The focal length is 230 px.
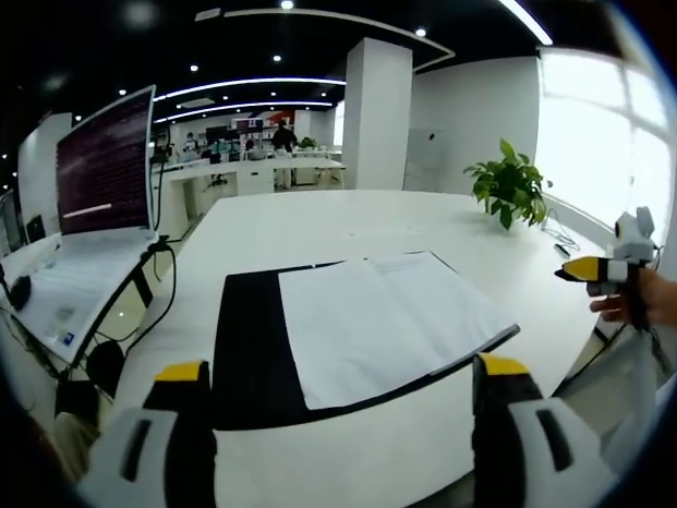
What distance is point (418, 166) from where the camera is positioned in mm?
3487

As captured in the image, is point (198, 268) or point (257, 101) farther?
point (257, 101)

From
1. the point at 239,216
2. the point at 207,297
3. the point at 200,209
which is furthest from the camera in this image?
the point at 200,209

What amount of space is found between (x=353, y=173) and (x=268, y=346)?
2895mm

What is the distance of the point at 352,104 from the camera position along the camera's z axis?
8.689ft

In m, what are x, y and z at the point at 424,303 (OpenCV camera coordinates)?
(0.149, 0.085, 0.370)

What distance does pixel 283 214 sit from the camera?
0.795 meters

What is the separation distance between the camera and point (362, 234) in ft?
2.122

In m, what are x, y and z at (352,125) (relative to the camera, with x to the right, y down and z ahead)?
(0.186, -1.733, 2.755)

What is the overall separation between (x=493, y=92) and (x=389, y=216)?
111.54 inches

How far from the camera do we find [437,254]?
558 mm

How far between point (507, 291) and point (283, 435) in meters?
0.511

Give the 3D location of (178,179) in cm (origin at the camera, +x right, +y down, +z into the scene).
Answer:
(-174.6, -81.7, 195.4)

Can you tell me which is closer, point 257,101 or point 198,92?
point 198,92

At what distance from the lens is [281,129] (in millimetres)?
3983

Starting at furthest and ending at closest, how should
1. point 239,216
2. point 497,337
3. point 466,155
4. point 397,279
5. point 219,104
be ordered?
point 219,104
point 466,155
point 239,216
point 397,279
point 497,337

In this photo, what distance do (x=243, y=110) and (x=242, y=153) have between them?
3.011 metres

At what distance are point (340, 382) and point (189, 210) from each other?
3.435 metres

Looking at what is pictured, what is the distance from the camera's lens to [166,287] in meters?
0.384

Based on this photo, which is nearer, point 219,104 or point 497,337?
point 497,337

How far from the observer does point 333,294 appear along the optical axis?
395 millimetres

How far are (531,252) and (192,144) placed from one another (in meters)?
6.635

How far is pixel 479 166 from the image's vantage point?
85.8 centimetres
